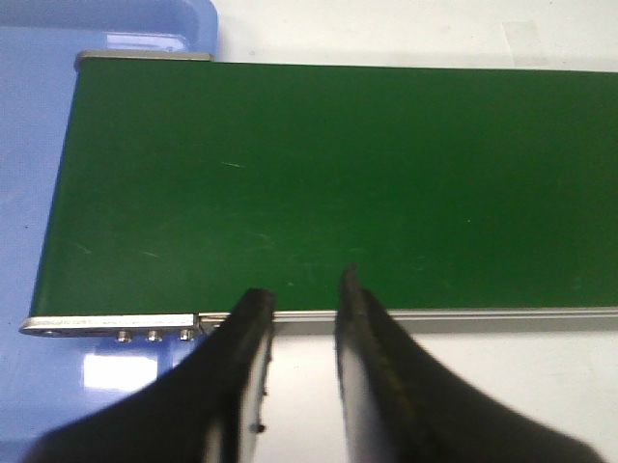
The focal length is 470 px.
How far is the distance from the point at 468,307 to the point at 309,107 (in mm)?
139

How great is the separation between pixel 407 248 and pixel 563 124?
128mm

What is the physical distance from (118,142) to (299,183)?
0.329 feet

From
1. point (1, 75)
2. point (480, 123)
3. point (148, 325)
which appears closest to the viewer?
point (148, 325)

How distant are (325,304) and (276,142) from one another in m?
0.09

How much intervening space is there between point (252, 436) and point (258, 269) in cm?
13.6

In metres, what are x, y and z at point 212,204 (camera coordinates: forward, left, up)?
(0.247, 0.051, 0.003)

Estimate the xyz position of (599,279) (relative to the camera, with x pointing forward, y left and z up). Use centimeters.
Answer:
(24.6, -14.9, -3.6)

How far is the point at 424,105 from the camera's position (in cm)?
28.1

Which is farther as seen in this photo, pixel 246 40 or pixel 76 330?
pixel 246 40

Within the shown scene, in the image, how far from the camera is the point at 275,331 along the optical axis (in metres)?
0.27

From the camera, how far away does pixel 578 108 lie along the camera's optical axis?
288 mm

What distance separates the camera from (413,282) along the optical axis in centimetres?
23.8

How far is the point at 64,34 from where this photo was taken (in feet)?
1.18

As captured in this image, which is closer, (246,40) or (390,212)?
(390,212)

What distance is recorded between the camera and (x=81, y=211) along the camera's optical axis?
240mm

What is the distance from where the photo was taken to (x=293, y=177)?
25.7cm

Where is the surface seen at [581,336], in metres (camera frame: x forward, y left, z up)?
(0.303, -0.173, -0.080)

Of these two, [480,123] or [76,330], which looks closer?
[76,330]

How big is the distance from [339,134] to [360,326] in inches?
7.37

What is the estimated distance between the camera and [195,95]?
271 millimetres

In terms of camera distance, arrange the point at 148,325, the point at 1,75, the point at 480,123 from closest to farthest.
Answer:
1. the point at 148,325
2. the point at 480,123
3. the point at 1,75

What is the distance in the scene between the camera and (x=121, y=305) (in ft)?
0.73
